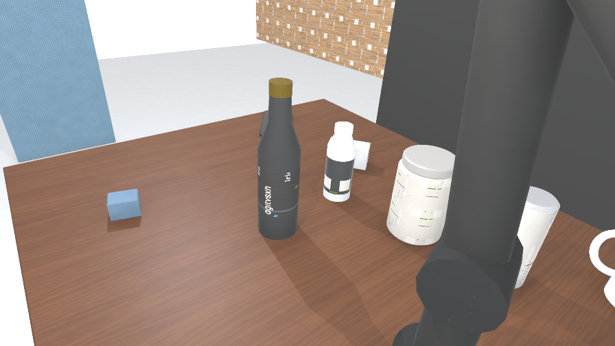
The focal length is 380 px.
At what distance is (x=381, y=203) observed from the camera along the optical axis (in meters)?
0.661

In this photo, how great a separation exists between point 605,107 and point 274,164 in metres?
0.742

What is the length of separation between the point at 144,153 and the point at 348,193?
42.2cm

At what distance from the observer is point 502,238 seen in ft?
0.884

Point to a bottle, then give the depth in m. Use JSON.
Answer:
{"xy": [340, 163], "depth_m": 0.620}

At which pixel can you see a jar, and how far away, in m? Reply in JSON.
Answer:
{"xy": [421, 194], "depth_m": 0.521}

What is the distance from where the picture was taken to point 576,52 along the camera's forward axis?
0.810 m

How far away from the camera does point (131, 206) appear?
578mm

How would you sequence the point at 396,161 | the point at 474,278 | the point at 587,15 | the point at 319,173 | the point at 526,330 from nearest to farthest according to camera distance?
1. the point at 587,15
2. the point at 474,278
3. the point at 526,330
4. the point at 319,173
5. the point at 396,161

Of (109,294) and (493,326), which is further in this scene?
(109,294)

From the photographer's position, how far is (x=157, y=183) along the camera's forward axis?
675 mm

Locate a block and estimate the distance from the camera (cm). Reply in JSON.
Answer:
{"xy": [123, 204], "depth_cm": 57.2}

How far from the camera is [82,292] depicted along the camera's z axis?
461 mm

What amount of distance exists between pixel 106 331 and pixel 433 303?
34.9cm

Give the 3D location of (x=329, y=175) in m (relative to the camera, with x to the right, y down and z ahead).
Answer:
(0.038, 0.004, 0.639)

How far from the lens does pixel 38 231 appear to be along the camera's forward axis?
55.0 centimetres

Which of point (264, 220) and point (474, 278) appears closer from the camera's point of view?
point (474, 278)

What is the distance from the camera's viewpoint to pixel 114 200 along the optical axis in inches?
22.51

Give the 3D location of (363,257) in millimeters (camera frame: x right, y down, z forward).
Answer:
(80, 121, 541)

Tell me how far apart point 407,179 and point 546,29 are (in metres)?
0.332
